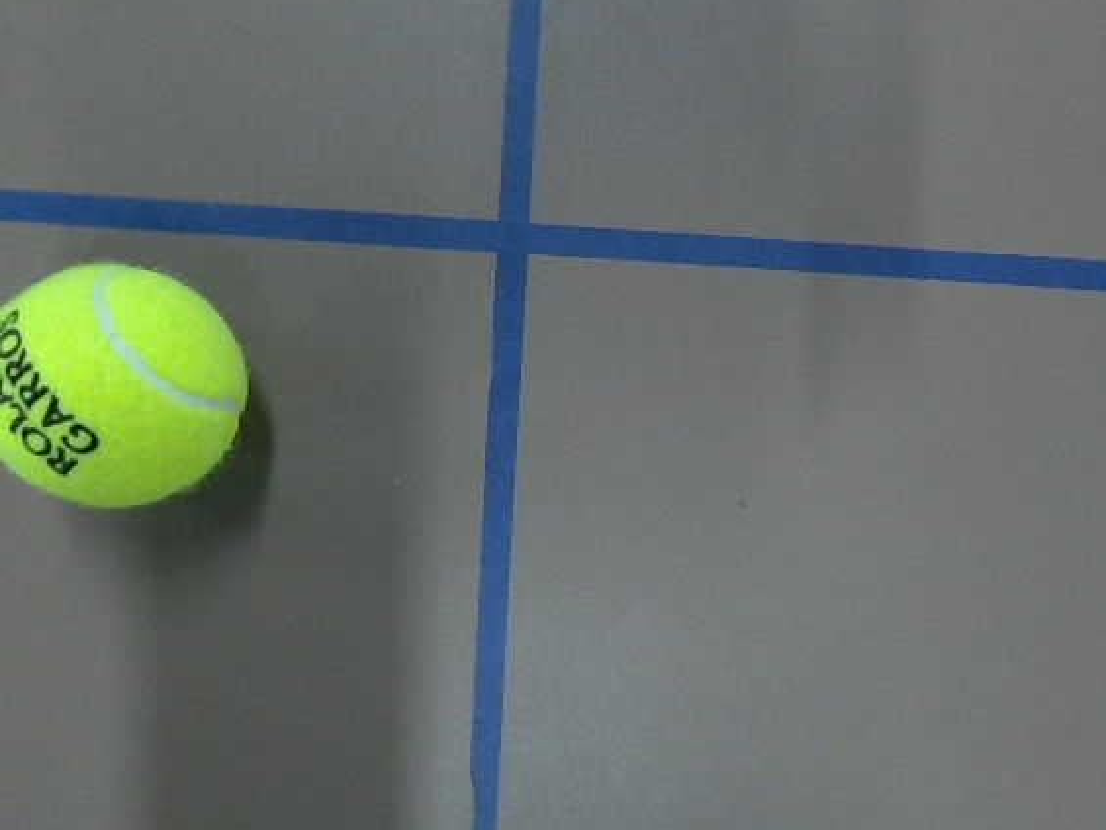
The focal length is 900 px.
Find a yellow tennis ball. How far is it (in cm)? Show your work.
Position in the image: (124, 376)
Edge pixels: (123, 267), (123, 506)
Apparent size = 506 − 267 = 239 px
Physical size ≈ 6.6 cm
Depth = focal length × physical size / apparent size = 900 × 6.6 / 239 = 24.9 cm
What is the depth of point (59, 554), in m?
0.296
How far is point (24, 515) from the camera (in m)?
0.295
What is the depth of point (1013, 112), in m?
0.302
